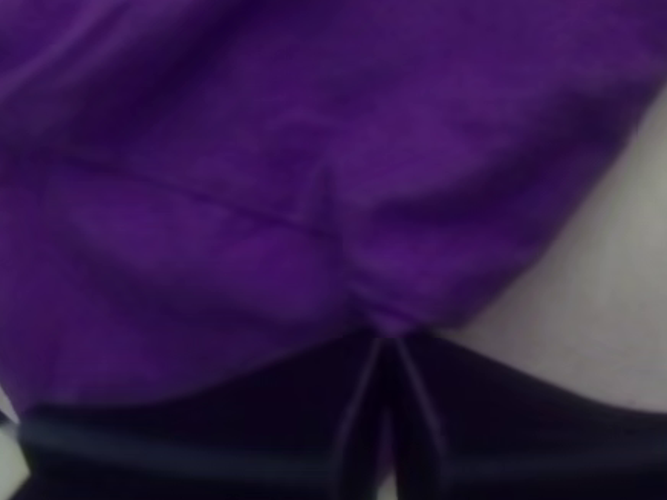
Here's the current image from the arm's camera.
What's the camera depth reading for the point at 580,190 in centimetres? Leave out the unit. 10.2
What's the z-distance of the point at 17,38 from the camera in centimetres? Leave out the unit. 12.6
farther from camera: the point at 61,141 than the point at 396,64? yes
Which of the point at 118,179 and the point at 501,75 is at the front, depth-wise? point at 501,75
Where along the depth axis is the point at 663,438, counting from the camera in centimetres? Leave out the unit. 3.7
What distance is there between the point at 580,190 and the point at 61,141 in centimetres? Leave out the unit. 13.4
